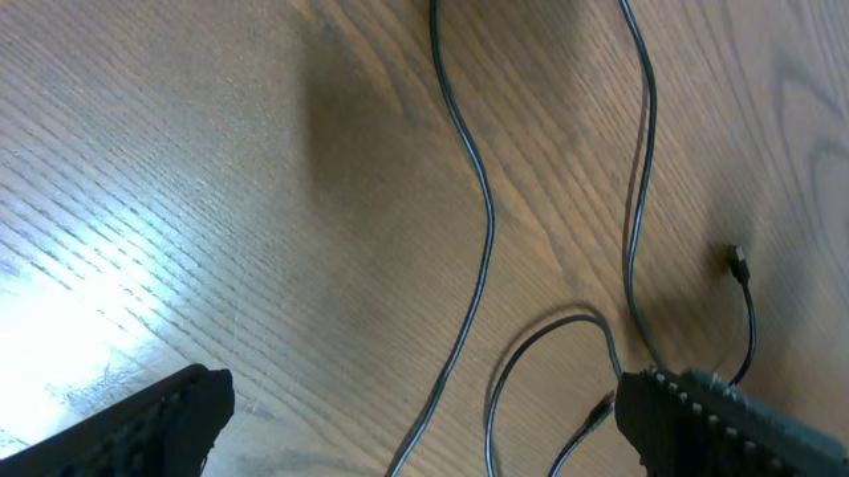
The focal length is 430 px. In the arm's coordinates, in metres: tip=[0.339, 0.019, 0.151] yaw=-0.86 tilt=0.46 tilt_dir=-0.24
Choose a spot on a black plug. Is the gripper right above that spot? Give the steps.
Black plug: at (735, 257)
Spot straight below the gripper: (317, 246)
Offset right in the image ≈ 0.341 m
Offset up in the image ≈ -0.030 m
Image right, in the arm's axes = (cos(yaw), sin(yaw)) = (cos(-0.86), sin(-0.86)) = (0.652, -0.758)
Image up, in the arm's axes = (-sin(yaw), cos(yaw)) = (0.758, 0.652)
Move = offset right × image right + offset up × image up = 0.341 × (0.652, -0.758) + (-0.030) × (0.758, 0.652) = (0.200, -0.278) m
Goal = tip + move = (0.339, 0.019) + (0.200, -0.278) = (0.539, -0.259) m
Length of the move = √(0.200² + (-0.278)²) = 0.342 m
Lined up (within 0.02 m)? 0.342 ≥ 0.02, so no
